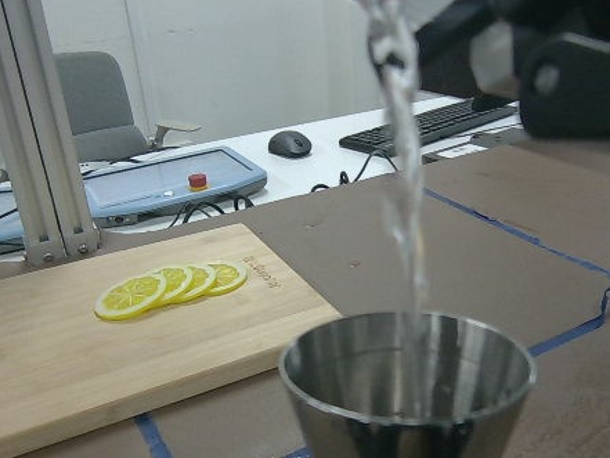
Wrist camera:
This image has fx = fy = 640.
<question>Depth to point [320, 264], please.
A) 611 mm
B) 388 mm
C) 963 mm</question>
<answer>A)</answer>
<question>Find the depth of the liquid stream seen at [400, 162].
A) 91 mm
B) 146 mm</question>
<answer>B)</answer>
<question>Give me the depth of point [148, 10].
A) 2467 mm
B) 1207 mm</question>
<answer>A)</answer>
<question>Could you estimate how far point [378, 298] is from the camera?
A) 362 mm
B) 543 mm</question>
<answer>B)</answer>
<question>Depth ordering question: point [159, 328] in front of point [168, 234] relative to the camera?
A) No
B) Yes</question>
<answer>B)</answer>
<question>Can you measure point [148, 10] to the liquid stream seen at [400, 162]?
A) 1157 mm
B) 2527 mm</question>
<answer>B)</answer>
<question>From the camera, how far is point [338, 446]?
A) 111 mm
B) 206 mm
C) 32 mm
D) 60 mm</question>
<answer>A)</answer>
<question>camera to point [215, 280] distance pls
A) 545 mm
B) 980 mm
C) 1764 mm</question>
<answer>A)</answer>
